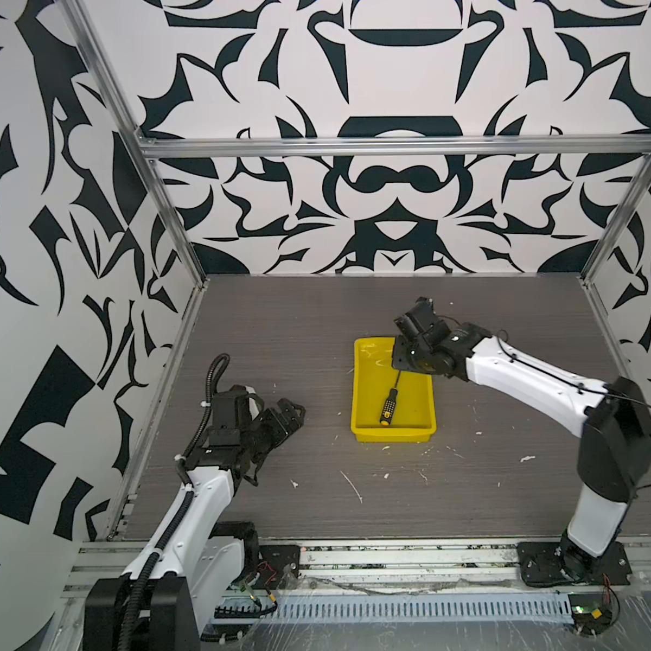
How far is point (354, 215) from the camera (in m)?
1.128
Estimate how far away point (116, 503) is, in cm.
87.3
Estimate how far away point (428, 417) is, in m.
0.875
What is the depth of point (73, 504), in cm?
76.1
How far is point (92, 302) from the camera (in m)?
0.827
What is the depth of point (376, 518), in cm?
81.1
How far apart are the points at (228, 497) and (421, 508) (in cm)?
40.4
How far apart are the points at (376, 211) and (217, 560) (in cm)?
86.0
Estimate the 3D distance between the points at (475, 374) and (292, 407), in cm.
38.7
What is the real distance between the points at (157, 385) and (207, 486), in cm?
61.0
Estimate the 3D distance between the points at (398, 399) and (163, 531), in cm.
57.3
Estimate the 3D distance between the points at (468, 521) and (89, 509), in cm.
74.6
